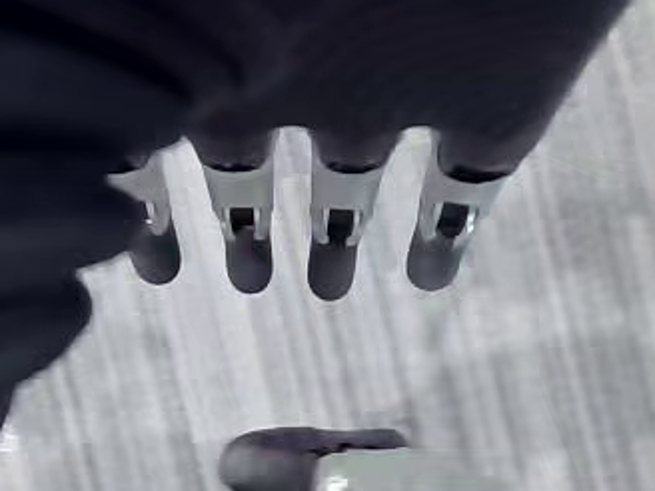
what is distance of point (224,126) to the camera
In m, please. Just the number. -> 0.095
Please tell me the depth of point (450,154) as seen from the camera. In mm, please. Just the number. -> 121
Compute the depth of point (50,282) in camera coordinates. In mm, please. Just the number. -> 60
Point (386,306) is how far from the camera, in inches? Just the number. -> 23.9
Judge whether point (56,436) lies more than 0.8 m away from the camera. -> no
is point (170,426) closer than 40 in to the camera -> yes
